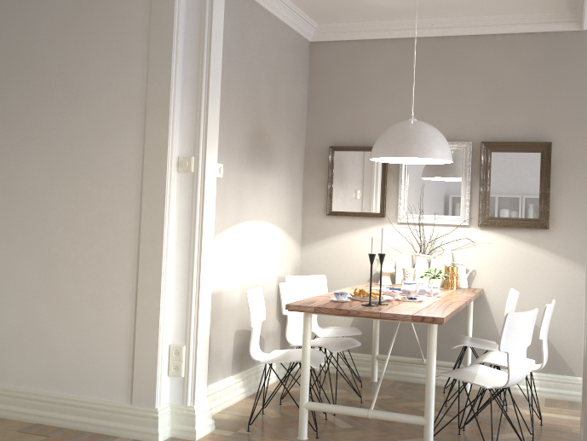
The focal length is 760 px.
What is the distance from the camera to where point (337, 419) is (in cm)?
466

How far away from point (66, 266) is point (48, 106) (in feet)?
3.06

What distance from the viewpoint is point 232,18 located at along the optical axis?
15.5 feet

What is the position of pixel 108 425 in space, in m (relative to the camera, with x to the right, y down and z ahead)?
(-1.00, 1.11, 4.12)

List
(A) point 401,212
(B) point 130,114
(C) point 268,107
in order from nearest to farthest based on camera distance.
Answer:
(B) point 130,114 < (C) point 268,107 < (A) point 401,212

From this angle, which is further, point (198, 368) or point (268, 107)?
point (268, 107)

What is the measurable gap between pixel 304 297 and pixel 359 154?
1.38 metres

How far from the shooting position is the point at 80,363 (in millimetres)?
4229

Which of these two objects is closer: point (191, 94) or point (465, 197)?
point (191, 94)

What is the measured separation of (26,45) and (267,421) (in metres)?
2.64

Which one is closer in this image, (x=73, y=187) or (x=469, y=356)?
(x=73, y=187)

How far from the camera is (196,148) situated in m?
4.14

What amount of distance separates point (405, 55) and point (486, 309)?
205 cm

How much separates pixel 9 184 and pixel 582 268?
3929 mm

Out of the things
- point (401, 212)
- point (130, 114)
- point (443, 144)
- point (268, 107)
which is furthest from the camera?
point (401, 212)

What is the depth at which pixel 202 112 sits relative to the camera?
4130mm

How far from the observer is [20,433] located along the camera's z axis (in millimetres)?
4072

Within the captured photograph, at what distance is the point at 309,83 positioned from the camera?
20.3 feet

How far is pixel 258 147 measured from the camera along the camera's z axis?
17.2 ft

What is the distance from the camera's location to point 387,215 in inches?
234

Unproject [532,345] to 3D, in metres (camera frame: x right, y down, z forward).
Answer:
(1.75, 0.91, 5.58)

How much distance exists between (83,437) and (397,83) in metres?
3.51

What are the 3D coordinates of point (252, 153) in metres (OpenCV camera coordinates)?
(-0.28, -0.45, 5.15)
